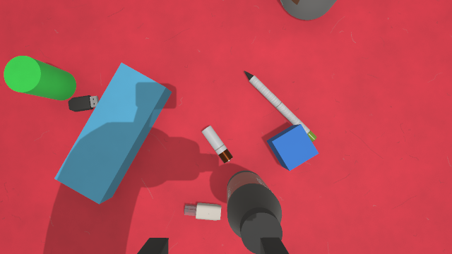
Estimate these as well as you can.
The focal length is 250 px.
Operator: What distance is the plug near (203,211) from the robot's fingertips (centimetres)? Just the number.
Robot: 18.7
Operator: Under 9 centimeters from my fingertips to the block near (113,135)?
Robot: no
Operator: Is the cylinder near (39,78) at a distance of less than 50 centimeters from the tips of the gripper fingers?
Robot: yes
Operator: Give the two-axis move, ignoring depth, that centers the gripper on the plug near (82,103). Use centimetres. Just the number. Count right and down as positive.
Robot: -17.6, -9.3
